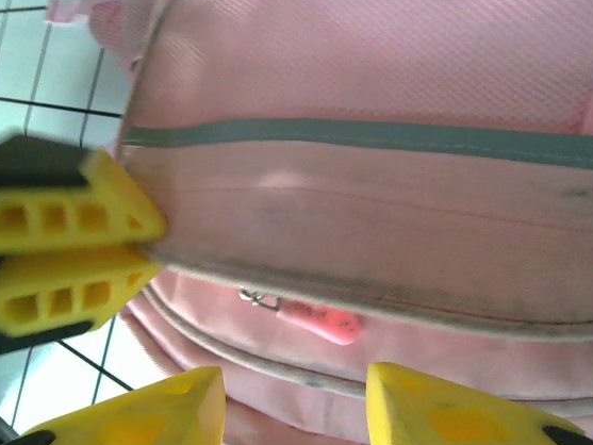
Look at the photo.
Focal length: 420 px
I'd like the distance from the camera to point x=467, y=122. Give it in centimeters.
From where the picture was taken, point x=467, y=122 is about 13.2 cm away.

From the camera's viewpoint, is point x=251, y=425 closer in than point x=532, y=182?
no

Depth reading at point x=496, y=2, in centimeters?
Point x=496, y=2 appears at a camera distance of 13.5 cm.

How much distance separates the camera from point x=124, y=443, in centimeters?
From the lens, point x=124, y=443 is about 7.0 cm away.

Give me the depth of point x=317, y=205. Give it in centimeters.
Along the camera's viewing axis, point x=317, y=205 is 14.1 cm out.

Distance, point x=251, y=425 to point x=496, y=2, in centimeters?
From point x=251, y=425 to point x=496, y=2 it is 18.4 cm.

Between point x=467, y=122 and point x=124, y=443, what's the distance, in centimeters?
As the crow flies, point x=467, y=122 to point x=124, y=443 is 12.4 cm.

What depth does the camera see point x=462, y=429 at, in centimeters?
The distance between the lens and point x=462, y=429 is 7.2 cm.

